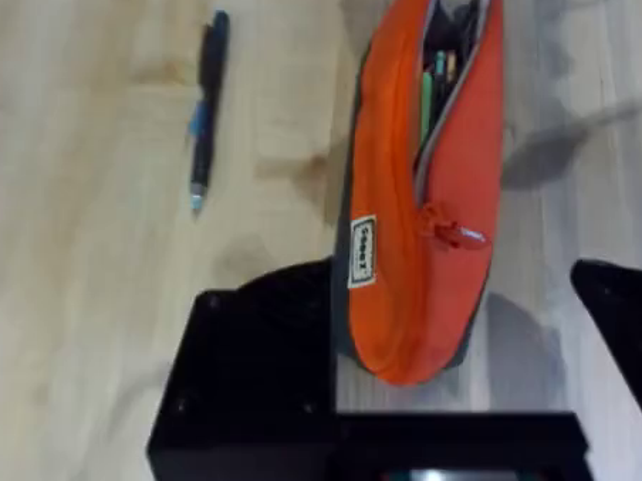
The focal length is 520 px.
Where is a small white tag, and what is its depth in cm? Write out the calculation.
Location: (364, 224)
Endpoints: (361, 286), (364, 218)
Apparent size = √((364 − 361)² + (286 − 218)²) = 68 px
Real size ≈ 3.4 cm
Depth = focal length × real size ÷ apparent size = 520 × 3.4 ÷ 68 = 26.0 cm
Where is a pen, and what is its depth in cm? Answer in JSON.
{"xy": [212, 57], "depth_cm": 34.4}
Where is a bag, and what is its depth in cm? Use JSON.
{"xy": [423, 163], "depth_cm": 23.4}
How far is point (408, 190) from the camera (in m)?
0.223
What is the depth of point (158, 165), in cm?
32.7
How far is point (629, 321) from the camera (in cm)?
16.1
